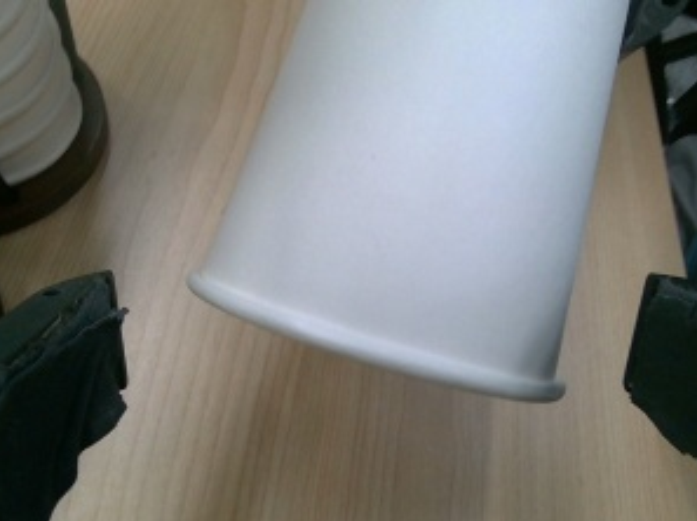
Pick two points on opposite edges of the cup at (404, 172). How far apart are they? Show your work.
True size ≈ 5.9 cm
Edge pixels: (253, 148), (588, 203)
Size in the image = √((588 - 253)² + (203 - 148)²) = 339 px
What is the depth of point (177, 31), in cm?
25.6
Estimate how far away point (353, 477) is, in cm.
17.9
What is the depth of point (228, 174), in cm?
22.4
